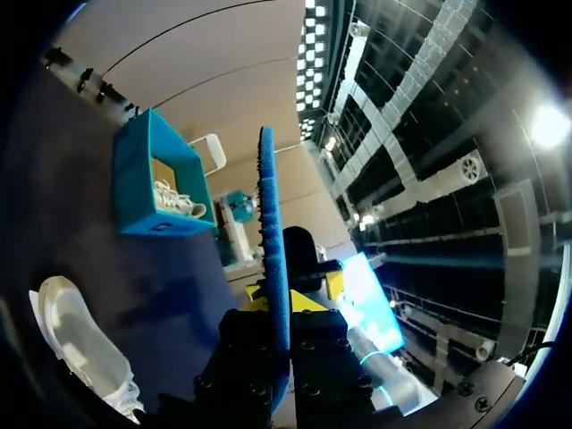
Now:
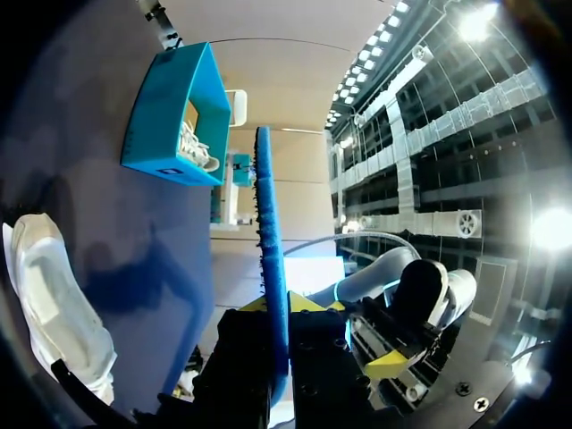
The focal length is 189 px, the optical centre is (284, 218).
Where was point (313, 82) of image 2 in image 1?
[273, 101]
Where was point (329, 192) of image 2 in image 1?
[331, 197]
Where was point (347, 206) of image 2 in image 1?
[355, 203]
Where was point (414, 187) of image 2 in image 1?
[408, 158]
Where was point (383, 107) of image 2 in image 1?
[349, 96]
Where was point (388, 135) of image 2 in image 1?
[364, 120]
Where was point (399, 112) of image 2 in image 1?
[365, 94]
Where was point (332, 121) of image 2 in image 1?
[310, 130]
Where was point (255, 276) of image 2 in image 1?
hidden
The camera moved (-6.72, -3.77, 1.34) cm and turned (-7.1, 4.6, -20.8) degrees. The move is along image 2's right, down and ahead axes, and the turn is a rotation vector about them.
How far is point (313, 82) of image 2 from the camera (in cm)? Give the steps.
Same point in image 1: (273, 101)
Lens distortion: too large to triangulate
Depth by eye ≈ 180.5 cm
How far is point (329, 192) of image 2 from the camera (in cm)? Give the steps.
Same point in image 1: (331, 197)
Lens distortion: small
Corrected for the turn = (331, 197) rotated by (7.1, -4.6, 20.8) degrees = (325, 189)
Disparity in x = 325 − 329 = -4 px, too small to triangulate
Depth by eye ≈ 247.6 cm
